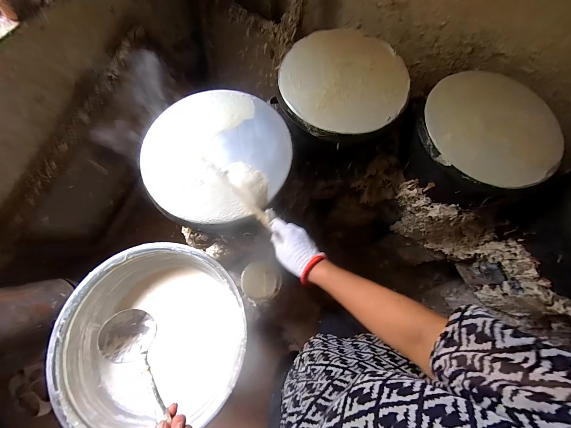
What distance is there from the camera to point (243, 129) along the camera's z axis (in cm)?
61.8

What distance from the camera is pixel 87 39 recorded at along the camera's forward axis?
87.3 cm

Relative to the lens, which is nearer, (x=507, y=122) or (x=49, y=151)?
(x=507, y=122)

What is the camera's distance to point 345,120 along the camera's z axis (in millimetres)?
664

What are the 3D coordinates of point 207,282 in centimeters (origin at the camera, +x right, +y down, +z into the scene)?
(-26.7, 23.6, 82.9)

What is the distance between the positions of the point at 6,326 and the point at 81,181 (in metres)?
0.665

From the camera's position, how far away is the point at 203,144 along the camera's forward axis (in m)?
0.602

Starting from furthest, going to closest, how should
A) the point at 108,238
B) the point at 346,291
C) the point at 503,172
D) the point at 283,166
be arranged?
the point at 108,238
the point at 503,172
the point at 283,166
the point at 346,291

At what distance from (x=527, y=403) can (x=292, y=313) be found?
46.18 inches

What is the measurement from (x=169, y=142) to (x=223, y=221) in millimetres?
251

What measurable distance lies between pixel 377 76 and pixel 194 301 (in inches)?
36.17

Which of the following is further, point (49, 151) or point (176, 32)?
point (176, 32)

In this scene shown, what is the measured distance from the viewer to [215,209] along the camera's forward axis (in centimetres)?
56.5

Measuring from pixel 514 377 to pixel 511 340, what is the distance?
3.5 centimetres

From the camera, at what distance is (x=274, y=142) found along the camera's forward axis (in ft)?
1.992

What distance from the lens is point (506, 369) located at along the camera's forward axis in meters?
0.200

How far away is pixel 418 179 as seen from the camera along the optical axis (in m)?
0.750

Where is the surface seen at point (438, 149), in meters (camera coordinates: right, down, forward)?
(0.412, -0.175, 0.651)

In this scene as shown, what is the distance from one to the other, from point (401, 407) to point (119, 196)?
1.549 metres

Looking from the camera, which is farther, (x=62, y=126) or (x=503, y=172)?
(x=62, y=126)

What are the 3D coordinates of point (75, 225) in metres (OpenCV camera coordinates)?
(-1.063, 0.059, 1.225)

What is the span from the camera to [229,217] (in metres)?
0.556

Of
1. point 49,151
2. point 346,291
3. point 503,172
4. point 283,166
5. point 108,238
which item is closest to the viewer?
point 346,291
